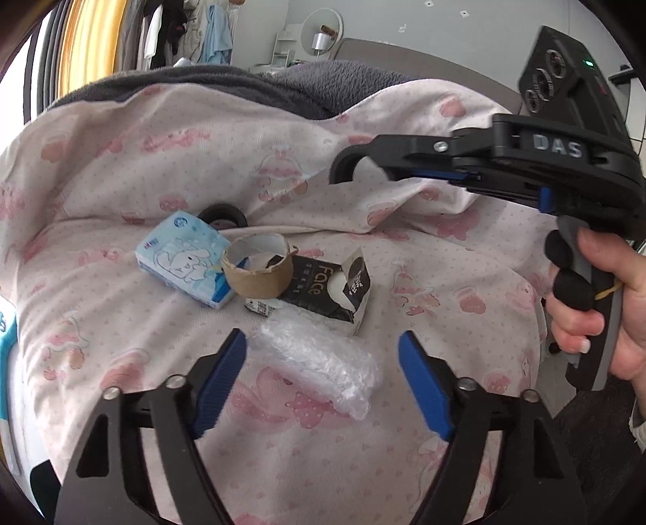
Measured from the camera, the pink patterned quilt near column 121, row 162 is 172 mm away.
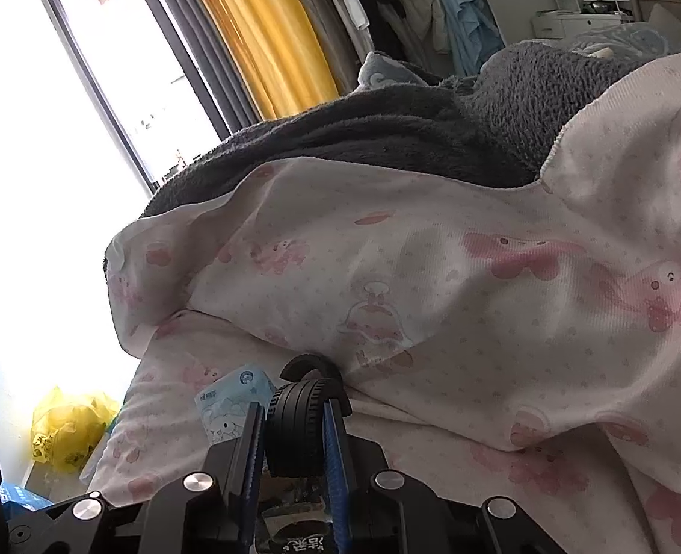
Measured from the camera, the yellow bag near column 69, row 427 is 813 mm away.
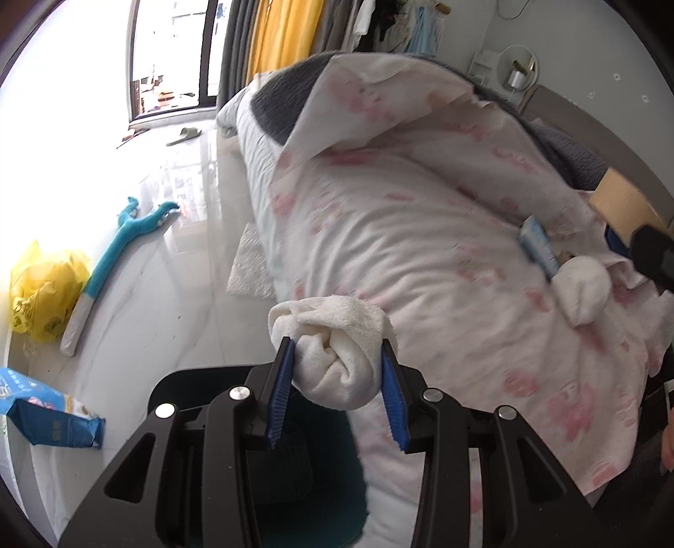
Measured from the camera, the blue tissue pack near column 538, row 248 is 210 mm away.
